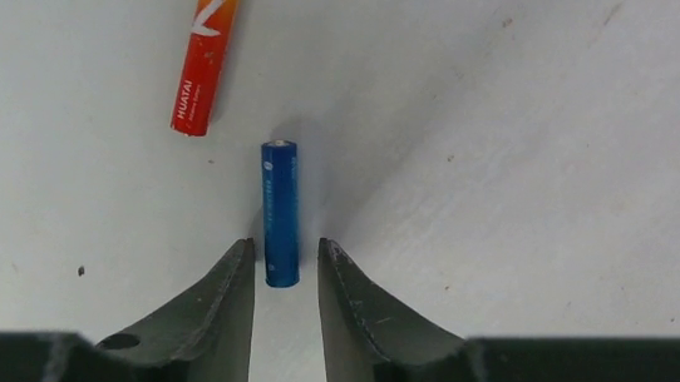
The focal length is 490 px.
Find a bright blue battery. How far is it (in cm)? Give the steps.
Pixel: (279, 153)
Opposite edges: (278, 140), (282, 287)
Size in the image = √((282 − 278)² + (287 − 140)²) = 147 px
Physical size ≈ 4.5 cm
Distance = focal length × physical size / size in the image = 490 × 4.5 / 147 = 15.0 cm
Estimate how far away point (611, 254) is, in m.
0.156
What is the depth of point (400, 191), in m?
0.149
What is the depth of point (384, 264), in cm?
15.6
